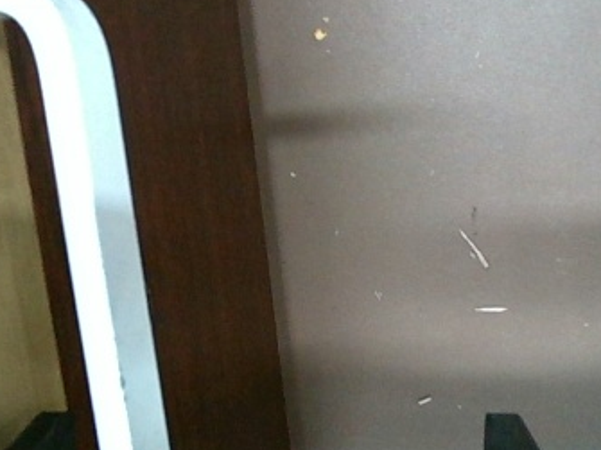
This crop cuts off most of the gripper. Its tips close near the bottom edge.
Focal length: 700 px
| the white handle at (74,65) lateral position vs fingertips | Left by 1.4 inches. |
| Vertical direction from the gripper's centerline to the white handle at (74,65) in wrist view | Up. |
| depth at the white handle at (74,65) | 4.9 inches. |
